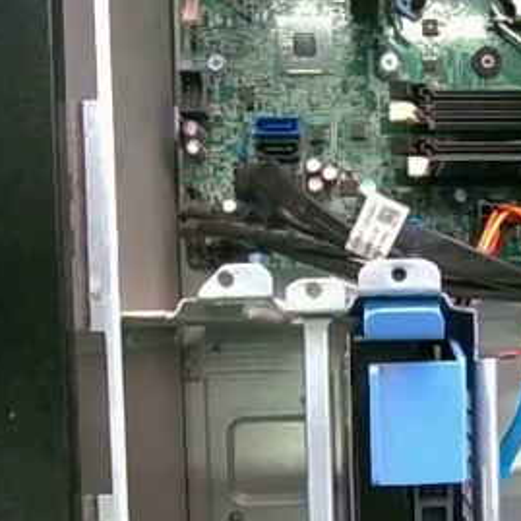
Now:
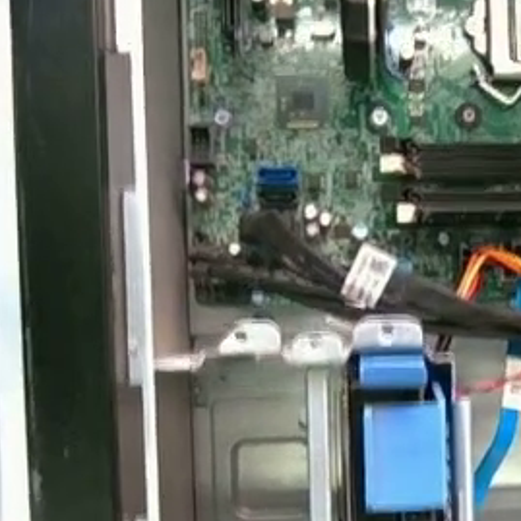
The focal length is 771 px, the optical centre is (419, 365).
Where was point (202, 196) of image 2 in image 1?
[194, 148]
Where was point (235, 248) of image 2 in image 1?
[230, 206]
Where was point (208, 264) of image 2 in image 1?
[199, 220]
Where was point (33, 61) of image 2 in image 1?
out of view
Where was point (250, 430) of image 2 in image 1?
[248, 408]
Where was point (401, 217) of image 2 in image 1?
[413, 170]
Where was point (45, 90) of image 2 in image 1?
out of view
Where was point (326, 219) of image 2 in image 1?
[330, 174]
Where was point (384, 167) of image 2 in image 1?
[394, 116]
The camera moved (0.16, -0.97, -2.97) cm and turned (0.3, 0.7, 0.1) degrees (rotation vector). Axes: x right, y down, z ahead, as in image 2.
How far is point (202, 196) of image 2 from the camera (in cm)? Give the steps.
Match in image 1: (194, 148)
Lens distortion: small
Without the rotation = (194, 148) rotated by (-0.3, -0.7, -0.1) degrees = (184, 152)
Parallax in y = 152 - 196 = -44 px
Pixels from centre = 152 - 365 = -213 px
Depth = (focal length * move down - pixels from centre * move ahead) / parallax = (771 * (-0.97) - (-213) * (-2.97)) / (-44) = (-747.87 - 632.61) / (-44) = -1380.48 / (-44) = 31.4 cm
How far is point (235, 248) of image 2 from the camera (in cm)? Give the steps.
Match in image 1: (230, 206)
Lens distortion: small
Without the rotation = (230, 206) rotated by (-0.3, -0.7, -0.1) degrees = (220, 210)
Parallax in y = 210 - 248 = -38 px
Pixels from centre = 210 - 365 = -155 px
Depth = (focal length * move down - pixels from centre * move ahead) / parallax = (771 * (-0.97) - (-155) * (-2.97)) / (-38) = (-747.87 - 460.35) / (-38) = -1208.22 / (-38) = 31.8 cm
